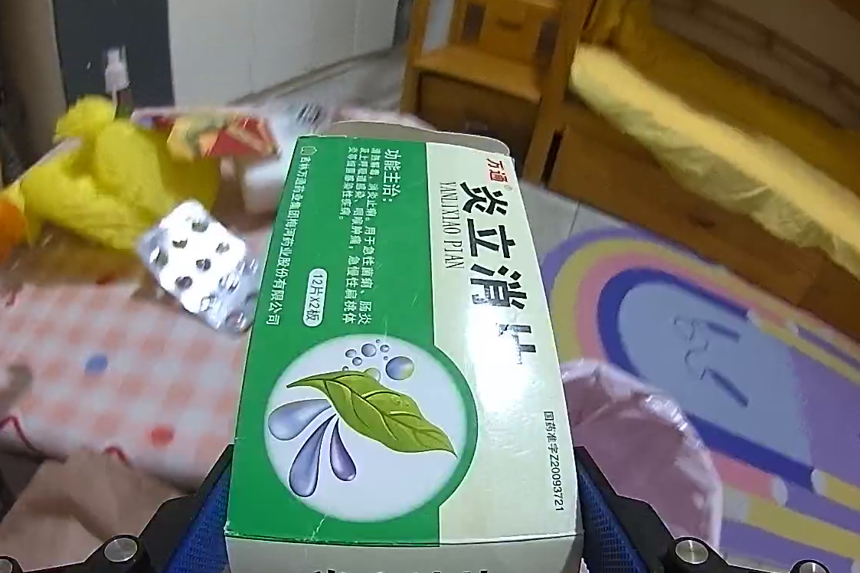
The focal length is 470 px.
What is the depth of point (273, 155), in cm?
32.2
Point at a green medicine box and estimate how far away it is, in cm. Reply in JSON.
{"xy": [406, 456], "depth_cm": 10.3}
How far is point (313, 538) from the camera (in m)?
0.091
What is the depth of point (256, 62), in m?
1.487
